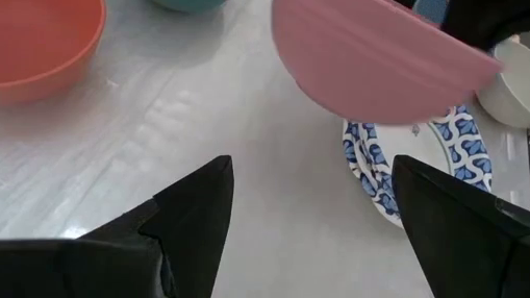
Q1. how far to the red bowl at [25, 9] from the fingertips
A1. 340 millimeters.

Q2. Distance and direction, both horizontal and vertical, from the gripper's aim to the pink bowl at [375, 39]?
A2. 38 millimeters right, 31 millimeters up.

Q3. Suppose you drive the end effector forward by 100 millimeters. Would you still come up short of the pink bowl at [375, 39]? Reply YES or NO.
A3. NO.

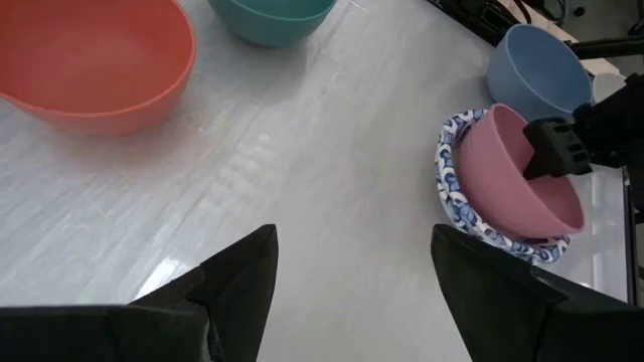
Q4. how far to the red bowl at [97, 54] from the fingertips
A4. 330 millimeters.

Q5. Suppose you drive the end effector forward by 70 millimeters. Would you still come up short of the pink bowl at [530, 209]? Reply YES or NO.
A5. YES.

